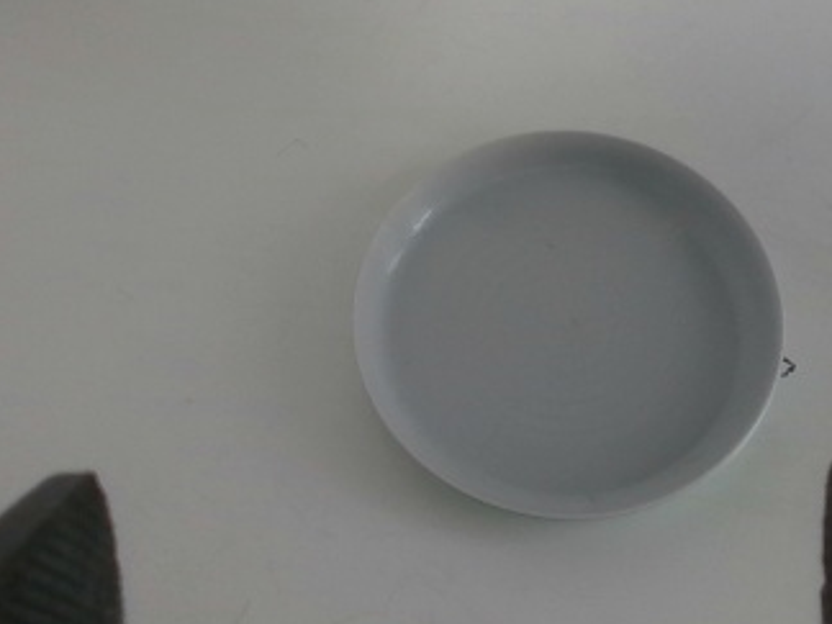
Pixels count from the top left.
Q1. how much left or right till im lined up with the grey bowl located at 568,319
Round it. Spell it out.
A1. right five centimetres

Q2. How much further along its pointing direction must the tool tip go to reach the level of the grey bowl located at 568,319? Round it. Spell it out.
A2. thirty-eight centimetres

